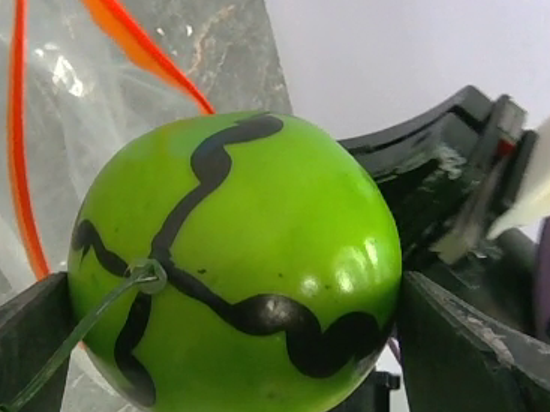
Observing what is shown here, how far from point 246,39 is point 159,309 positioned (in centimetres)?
57.1

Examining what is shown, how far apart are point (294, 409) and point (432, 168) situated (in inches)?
3.00

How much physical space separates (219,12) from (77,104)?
0.246 m

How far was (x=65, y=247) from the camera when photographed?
0.388m

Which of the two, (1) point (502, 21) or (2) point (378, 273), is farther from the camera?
(1) point (502, 21)

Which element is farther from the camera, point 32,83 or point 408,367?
point 32,83

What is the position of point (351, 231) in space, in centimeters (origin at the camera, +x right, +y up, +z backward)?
(1.6, -0.5, -12.4)

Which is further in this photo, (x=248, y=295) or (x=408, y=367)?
(x=408, y=367)

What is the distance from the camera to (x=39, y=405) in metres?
0.117

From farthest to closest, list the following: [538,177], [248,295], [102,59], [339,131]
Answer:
[339,131], [102,59], [538,177], [248,295]

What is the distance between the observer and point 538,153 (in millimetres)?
170

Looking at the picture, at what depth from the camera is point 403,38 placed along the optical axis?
27.27 inches

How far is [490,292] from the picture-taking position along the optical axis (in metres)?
0.175

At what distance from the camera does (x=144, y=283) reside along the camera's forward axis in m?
0.116

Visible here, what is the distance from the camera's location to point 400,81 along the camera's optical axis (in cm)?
71.2

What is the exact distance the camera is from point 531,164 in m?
0.169

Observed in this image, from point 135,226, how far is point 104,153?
0.331m

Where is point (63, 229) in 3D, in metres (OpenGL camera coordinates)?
(-0.143, -0.016, -0.389)

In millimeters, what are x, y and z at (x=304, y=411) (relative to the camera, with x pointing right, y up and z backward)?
(6, -45, -127)

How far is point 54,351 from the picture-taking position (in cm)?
12.6

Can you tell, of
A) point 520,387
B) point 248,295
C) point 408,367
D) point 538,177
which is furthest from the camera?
point 538,177

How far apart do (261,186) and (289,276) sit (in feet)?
0.064

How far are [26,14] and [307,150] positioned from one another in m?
0.321
